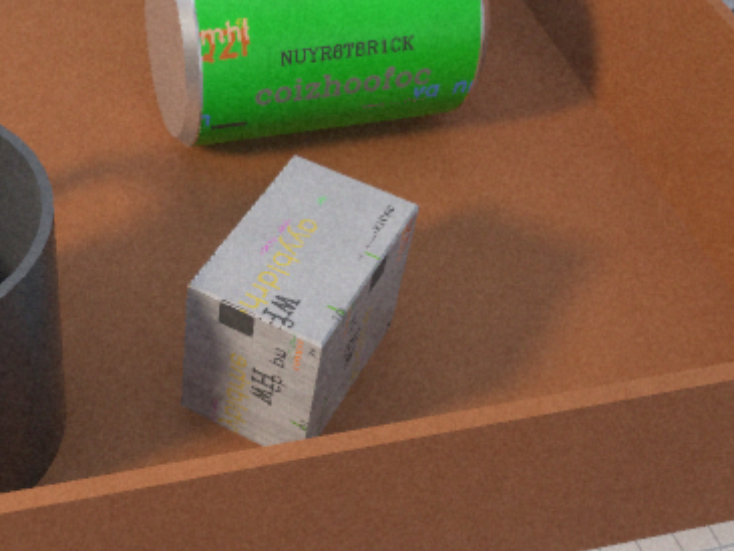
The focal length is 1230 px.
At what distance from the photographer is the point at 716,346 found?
1.396 ft

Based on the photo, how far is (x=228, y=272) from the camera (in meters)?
0.34

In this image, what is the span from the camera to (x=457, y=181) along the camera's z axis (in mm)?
465

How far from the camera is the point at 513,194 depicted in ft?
1.52

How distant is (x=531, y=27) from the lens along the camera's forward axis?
0.54 meters

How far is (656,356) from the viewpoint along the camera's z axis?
1.373 ft

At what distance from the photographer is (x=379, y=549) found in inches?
12.86

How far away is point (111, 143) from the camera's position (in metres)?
0.45

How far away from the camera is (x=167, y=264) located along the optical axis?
0.42 m
